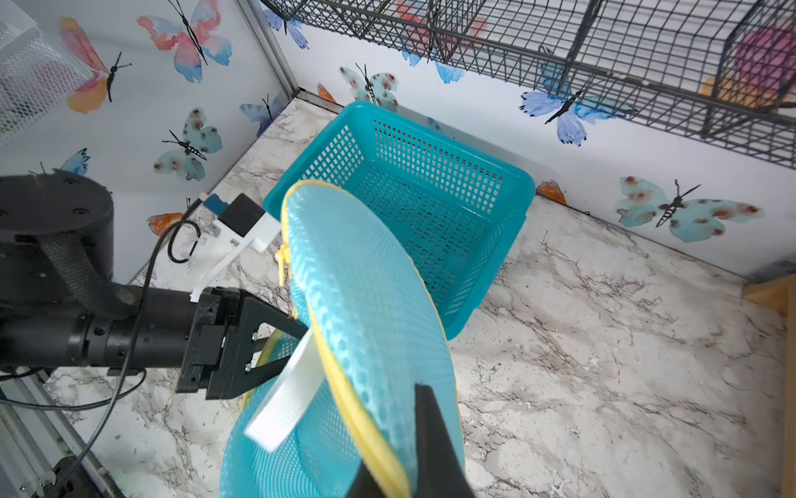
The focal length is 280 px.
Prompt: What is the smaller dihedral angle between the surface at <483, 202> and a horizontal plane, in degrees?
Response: 74 degrees.

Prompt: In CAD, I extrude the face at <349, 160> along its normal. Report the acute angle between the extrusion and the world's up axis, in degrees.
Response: 75 degrees.

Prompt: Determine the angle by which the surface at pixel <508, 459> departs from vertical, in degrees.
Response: 90 degrees.

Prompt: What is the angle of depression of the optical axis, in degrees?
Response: 66 degrees.

